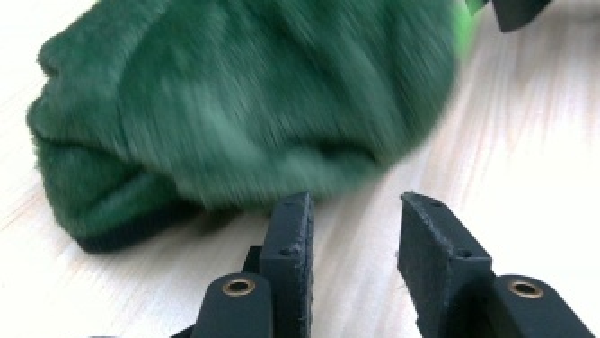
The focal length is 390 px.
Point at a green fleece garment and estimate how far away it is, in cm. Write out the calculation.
Position in the image: (238, 96)
Edges: (30, 125), (458, 50)
Size in pixels = √((458 - 30)² + (125 - 50)²) = 435 px
Actual size ≈ 15.3 cm
Depth = focal length · actual size / size in pixels = 390 · 15.3 / 435 = 13.7 cm
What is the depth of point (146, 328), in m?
0.14
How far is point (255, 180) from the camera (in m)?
0.13
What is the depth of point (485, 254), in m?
0.07
